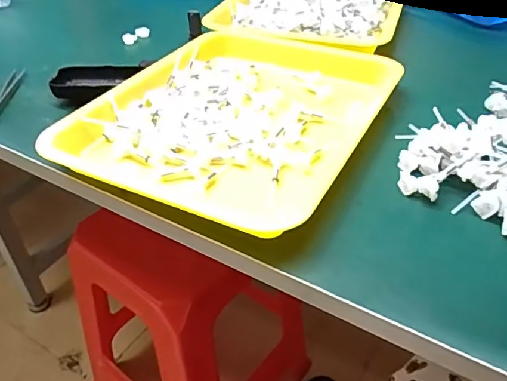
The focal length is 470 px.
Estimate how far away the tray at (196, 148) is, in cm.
49.1
